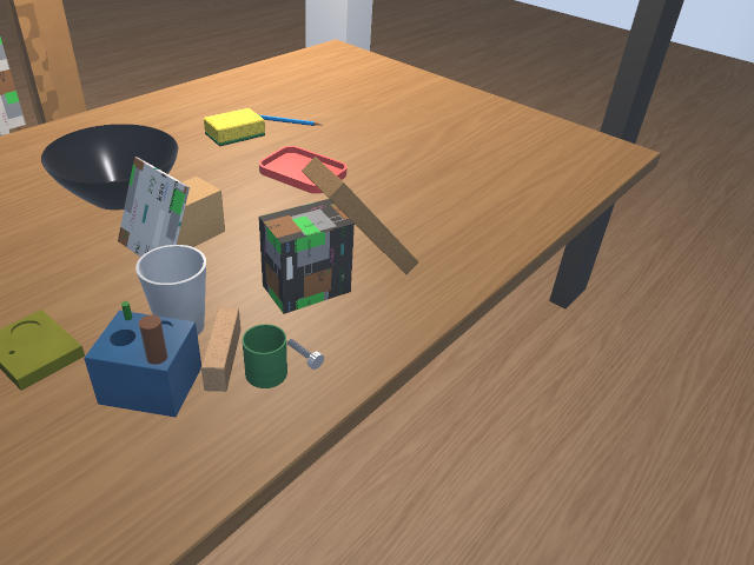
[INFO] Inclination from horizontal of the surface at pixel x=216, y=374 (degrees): 89
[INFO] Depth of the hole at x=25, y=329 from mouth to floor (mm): 3
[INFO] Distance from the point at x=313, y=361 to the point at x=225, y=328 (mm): 102
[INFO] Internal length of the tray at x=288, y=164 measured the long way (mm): 119
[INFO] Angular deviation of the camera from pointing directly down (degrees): 52
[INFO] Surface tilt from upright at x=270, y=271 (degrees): 0
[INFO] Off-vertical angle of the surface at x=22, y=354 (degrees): 90
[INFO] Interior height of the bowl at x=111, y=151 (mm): 70
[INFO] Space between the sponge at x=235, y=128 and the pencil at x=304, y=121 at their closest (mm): 21
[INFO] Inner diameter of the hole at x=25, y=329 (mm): 30
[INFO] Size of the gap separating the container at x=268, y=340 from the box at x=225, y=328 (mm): 15
